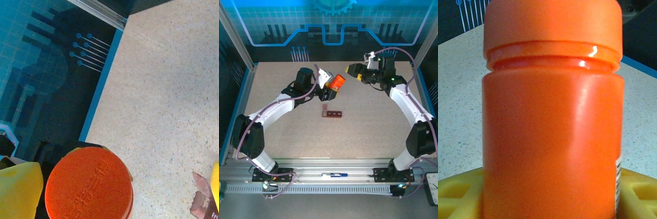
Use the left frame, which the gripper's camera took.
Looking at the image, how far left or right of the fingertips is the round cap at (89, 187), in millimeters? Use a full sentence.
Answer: The lateral move that lines the hand up with the round cap at (89, 187) is 20 millimeters to the left.
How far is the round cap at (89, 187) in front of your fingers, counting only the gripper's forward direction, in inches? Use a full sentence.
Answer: The along-axis distance from the fingertips to the round cap at (89, 187) works out to 0.7 inches.
